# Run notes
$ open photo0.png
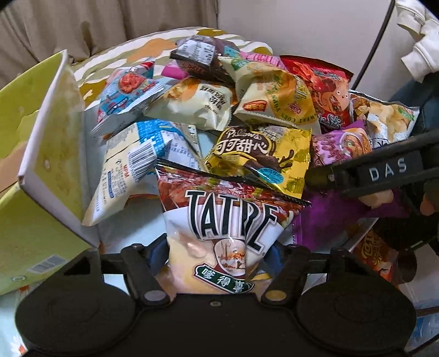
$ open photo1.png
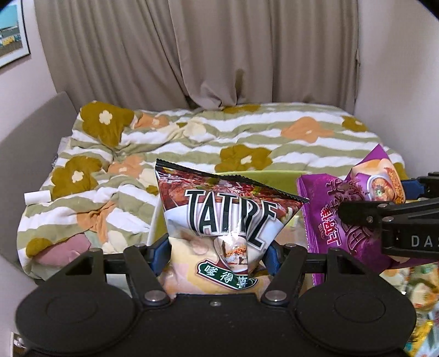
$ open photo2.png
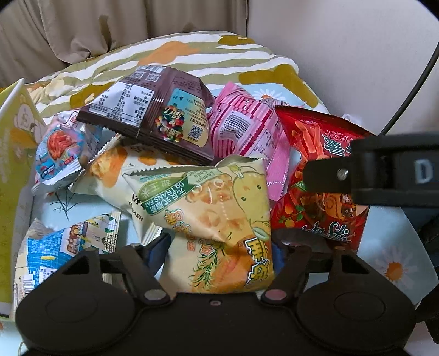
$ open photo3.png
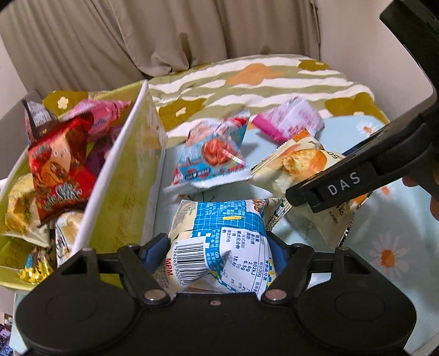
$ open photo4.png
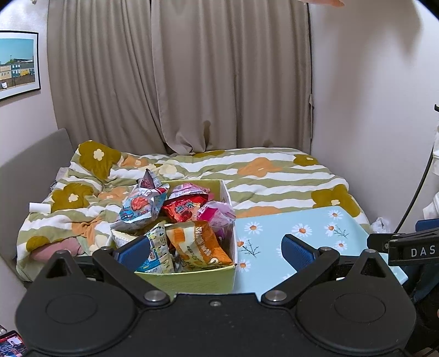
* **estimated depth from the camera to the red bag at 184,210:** 0.412 m
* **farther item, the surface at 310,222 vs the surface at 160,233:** the surface at 310,222
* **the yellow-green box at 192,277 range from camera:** 0.319 m
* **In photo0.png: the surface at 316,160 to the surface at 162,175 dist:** 0.136 m
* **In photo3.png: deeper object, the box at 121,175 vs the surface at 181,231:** the box at 121,175
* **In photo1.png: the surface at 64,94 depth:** 1.026 m
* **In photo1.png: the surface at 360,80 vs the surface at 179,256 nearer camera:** the surface at 179,256
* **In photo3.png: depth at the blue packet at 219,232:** 0.114 m
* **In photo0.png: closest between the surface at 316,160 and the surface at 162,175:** the surface at 162,175
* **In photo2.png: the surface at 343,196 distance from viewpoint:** 0.135 m
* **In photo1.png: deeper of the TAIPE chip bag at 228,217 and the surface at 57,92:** the surface at 57,92
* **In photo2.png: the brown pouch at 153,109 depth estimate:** 0.148 m
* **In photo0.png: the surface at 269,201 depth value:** 0.129 m
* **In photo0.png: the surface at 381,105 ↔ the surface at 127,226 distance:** 0.339 m
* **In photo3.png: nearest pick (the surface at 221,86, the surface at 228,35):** the surface at 221,86
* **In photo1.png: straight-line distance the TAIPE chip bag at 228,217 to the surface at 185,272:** 0.040 m
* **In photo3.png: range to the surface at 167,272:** 0.112 m
